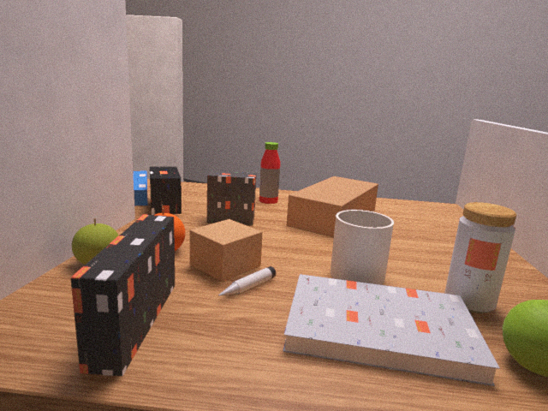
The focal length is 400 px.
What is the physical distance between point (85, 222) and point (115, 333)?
320mm

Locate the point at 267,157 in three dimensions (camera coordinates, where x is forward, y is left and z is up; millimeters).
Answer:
(894, 14, 109)

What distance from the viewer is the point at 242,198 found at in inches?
29.71

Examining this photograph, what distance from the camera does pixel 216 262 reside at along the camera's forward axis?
1.788 feet

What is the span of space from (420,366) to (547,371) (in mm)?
116

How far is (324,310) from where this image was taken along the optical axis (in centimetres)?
45.2

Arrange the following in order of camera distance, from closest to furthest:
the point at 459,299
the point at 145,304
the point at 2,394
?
1. the point at 2,394
2. the point at 145,304
3. the point at 459,299

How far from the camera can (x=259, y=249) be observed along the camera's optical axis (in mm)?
587

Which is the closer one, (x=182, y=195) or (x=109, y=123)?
(x=109, y=123)

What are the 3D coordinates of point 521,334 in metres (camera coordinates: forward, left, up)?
(0.385, -0.241, -0.125)

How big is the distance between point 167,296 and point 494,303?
410 millimetres

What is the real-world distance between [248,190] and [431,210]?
0.468m

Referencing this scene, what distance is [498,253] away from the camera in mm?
476

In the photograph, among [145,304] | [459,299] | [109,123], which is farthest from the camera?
[109,123]

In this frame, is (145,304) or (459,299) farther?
(459,299)

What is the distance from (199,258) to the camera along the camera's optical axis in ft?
1.866

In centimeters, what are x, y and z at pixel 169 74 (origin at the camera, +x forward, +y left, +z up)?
(205.4, 53.8, 68.0)

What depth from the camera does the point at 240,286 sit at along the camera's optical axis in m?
0.510

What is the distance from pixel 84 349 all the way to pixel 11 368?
7.5cm

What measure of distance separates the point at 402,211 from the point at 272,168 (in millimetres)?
318

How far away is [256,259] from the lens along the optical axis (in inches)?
23.14

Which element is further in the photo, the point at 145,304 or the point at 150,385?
the point at 145,304

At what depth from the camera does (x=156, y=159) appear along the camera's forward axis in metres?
2.191
